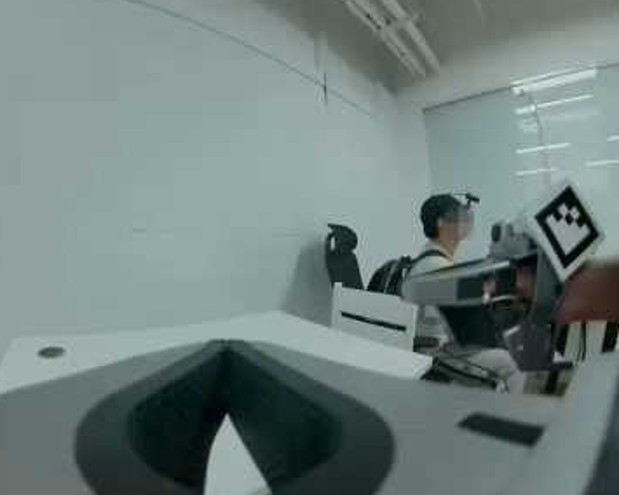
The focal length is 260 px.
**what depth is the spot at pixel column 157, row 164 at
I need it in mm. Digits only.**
900

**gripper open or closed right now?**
The gripper looks closed, with its fingertips meeting.

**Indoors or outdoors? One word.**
Indoors

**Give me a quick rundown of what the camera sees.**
It's a plain room with pale walls, white tables and a dark high-backed chair. A seated person in a dark cap with a head-mounted device is facing right. On the right, someone's arm is near a grey handheld device with a black-and-white square marker on it.

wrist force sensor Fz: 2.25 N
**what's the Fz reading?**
The Fz reading is 2.25 N.

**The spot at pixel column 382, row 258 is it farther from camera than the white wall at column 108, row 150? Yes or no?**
Yes

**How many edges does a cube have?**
A cube has 12 edges.

